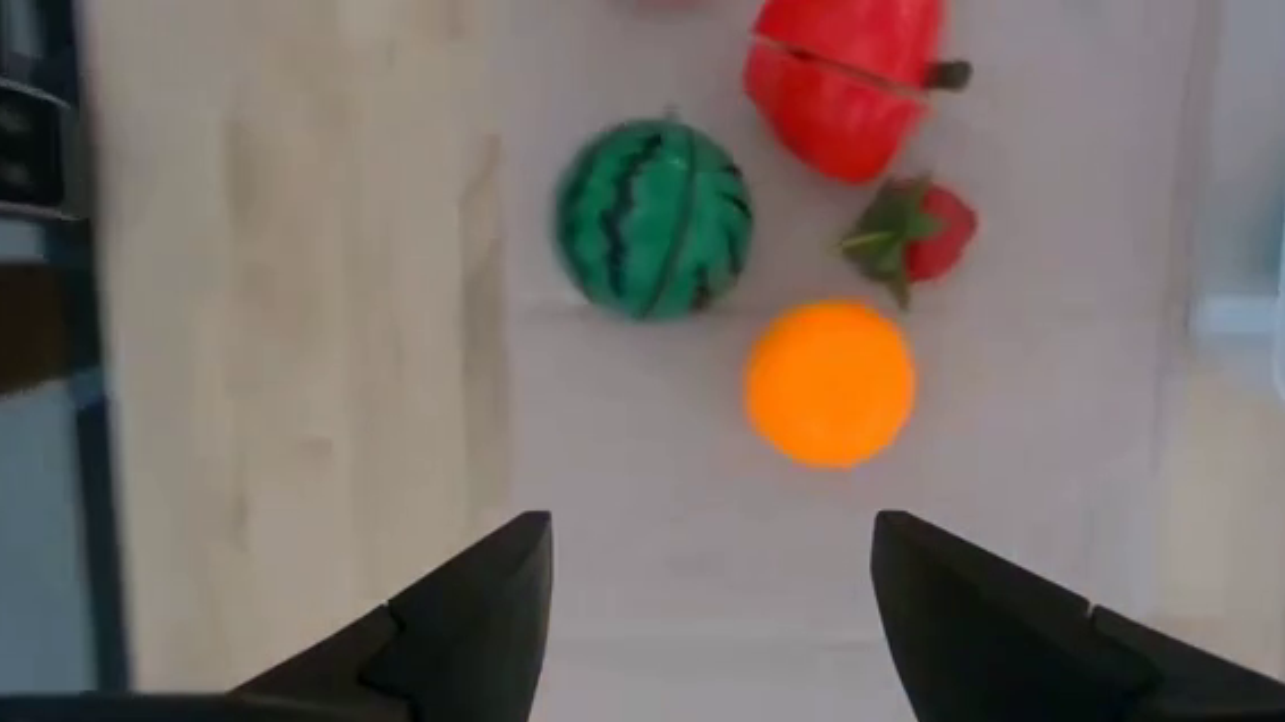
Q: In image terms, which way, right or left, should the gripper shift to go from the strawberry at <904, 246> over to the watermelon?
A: left
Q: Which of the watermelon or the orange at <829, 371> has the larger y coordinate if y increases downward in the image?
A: the orange
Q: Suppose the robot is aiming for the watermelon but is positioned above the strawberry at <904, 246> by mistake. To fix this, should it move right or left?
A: left
